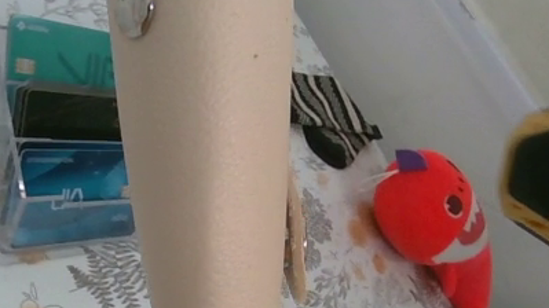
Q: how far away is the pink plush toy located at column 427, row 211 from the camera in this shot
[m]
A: 0.538 meters or so.
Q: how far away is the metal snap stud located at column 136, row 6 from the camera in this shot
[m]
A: 0.058 meters or so.
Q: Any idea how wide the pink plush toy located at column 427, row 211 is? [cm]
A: Approximately 8.7 centimeters.
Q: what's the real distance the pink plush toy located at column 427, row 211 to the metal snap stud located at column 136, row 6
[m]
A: Somewhere around 0.529 meters.
